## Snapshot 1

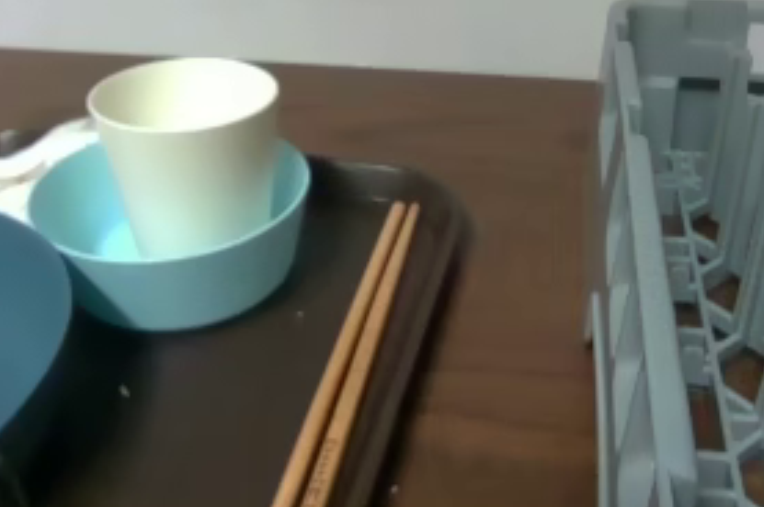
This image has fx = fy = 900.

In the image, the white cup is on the left.
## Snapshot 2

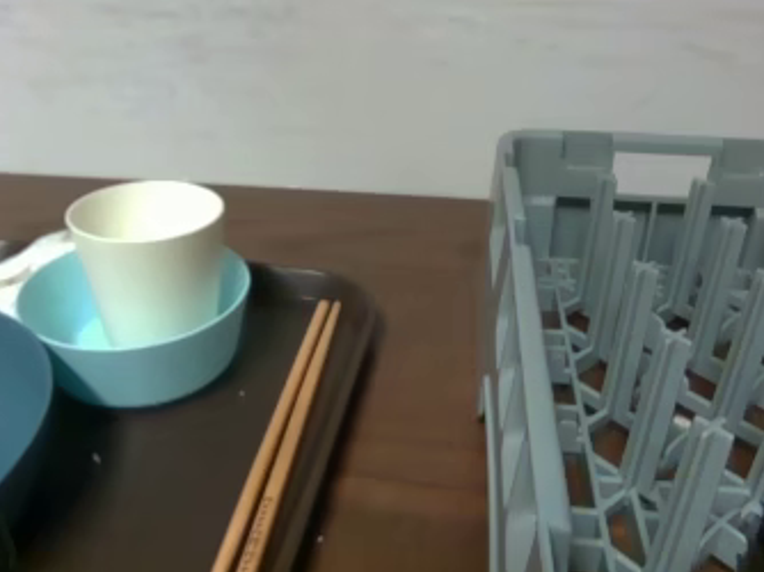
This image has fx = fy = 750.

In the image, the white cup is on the left.
